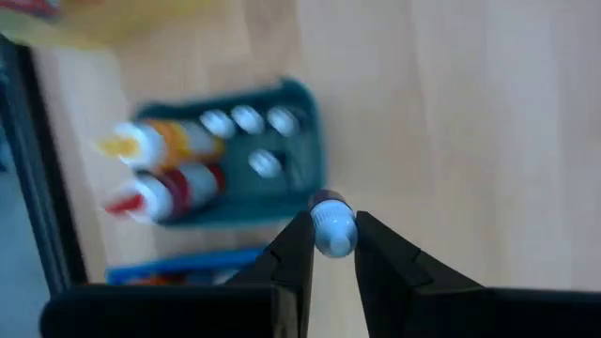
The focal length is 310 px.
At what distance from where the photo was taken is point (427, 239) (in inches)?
10.21

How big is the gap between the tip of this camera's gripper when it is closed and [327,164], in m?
0.163

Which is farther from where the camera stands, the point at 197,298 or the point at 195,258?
the point at 195,258

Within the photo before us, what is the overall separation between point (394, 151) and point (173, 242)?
0.237m

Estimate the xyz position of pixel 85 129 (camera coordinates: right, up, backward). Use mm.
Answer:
(-230, 46, -319)

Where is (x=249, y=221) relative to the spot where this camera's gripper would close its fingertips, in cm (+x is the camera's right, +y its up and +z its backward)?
(-5.1, -1.8, -12.1)

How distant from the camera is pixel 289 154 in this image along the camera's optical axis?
0.894ft

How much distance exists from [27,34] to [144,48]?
8.4 centimetres

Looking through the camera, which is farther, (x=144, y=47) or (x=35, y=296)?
(x=35, y=296)

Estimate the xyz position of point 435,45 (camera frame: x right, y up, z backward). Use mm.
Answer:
(105, 101, -240)

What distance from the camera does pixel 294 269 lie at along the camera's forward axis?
0.065 meters

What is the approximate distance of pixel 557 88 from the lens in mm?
226

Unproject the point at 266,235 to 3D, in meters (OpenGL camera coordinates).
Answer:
(-0.035, -0.060, -0.290)

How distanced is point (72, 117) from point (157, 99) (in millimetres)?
106

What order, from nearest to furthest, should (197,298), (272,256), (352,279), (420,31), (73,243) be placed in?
(197,298) < (272,256) < (420,31) < (352,279) < (73,243)

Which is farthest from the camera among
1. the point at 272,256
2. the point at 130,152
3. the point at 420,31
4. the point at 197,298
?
the point at 420,31

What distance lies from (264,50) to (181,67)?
83 mm

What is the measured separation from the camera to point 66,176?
331mm

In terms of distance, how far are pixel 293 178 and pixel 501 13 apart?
208 mm

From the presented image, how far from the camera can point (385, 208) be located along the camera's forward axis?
0.865 ft

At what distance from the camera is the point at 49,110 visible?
12.81 inches

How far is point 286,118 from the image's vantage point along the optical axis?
229 mm

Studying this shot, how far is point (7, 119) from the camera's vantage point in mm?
320

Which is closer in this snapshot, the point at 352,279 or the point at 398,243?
the point at 398,243

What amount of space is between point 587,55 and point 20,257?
58.6 centimetres

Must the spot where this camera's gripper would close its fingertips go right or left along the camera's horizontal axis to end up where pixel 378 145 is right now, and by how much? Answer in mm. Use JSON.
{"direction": "right", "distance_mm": 54}

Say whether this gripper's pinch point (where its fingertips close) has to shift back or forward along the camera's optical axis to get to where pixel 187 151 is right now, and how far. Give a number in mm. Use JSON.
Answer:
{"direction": "forward", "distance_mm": 120}
